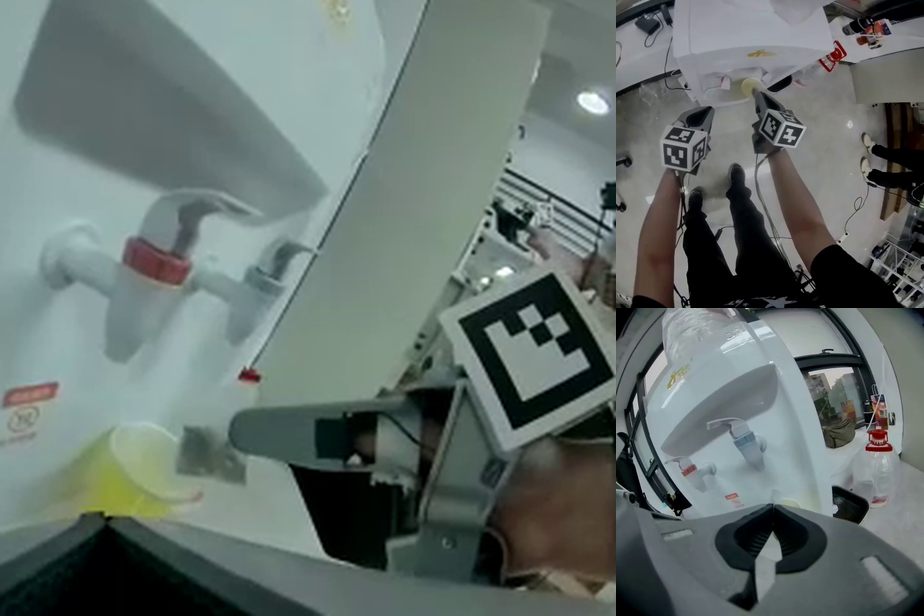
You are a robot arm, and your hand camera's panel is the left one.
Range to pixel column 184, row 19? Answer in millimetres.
102 mm.
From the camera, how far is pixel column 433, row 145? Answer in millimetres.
1398 mm.
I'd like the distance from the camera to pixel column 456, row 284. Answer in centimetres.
198.0 cm.
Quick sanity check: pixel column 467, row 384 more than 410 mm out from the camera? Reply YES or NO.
NO.
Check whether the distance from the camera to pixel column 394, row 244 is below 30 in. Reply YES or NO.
NO.
